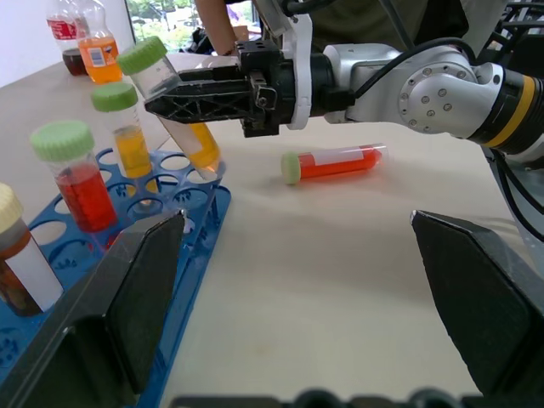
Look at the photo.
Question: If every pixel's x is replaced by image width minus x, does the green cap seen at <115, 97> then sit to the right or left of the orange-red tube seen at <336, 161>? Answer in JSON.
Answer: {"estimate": "right"}

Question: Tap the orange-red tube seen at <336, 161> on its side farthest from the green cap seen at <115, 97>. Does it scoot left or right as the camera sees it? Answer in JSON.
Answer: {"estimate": "left"}

